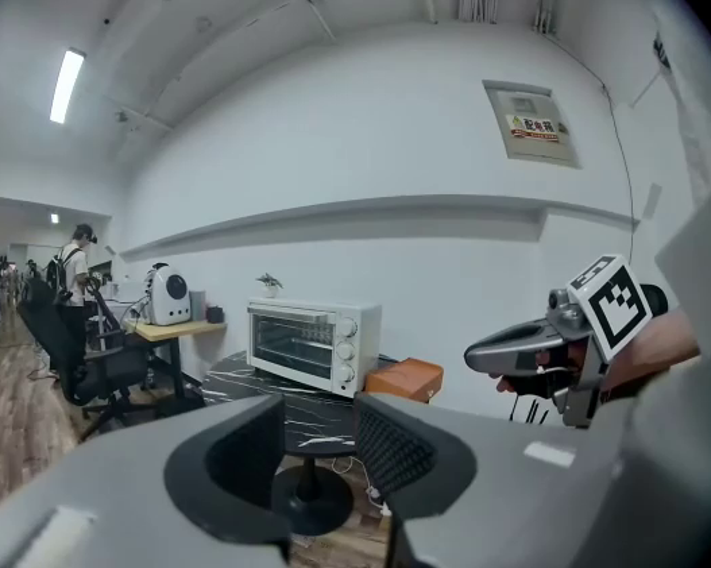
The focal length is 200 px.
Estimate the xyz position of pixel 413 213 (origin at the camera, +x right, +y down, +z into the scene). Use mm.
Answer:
(314, -375, 1068)

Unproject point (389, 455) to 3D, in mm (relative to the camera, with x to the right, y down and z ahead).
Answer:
(18, 76, 75)

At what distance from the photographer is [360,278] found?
1125mm

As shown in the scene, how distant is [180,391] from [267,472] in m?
1.88

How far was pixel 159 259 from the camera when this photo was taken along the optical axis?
176.2 centimetres

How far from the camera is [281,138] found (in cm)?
116.1

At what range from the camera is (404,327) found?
1.05m

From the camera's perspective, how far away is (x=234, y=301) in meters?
1.37

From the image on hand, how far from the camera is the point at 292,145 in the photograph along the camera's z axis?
3.707ft

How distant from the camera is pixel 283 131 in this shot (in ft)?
3.80

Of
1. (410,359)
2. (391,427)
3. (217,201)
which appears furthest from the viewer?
(217,201)

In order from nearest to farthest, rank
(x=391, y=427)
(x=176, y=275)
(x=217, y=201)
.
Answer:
(x=391, y=427) < (x=176, y=275) < (x=217, y=201)

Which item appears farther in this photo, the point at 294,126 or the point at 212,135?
the point at 212,135

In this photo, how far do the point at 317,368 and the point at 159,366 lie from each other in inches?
91.18

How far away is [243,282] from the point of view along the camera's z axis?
53.15 inches

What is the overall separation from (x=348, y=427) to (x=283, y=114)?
1.80 metres

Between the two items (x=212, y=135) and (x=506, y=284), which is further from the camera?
(x=212, y=135)

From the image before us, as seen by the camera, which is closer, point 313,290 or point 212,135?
point 313,290

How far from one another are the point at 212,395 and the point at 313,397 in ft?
0.95

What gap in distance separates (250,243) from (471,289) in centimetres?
143.2

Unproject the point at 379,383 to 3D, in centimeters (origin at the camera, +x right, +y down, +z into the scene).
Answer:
(7.2, 27.5, 52.9)

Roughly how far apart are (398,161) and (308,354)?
97.2 centimetres

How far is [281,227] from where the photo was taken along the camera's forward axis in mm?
1283
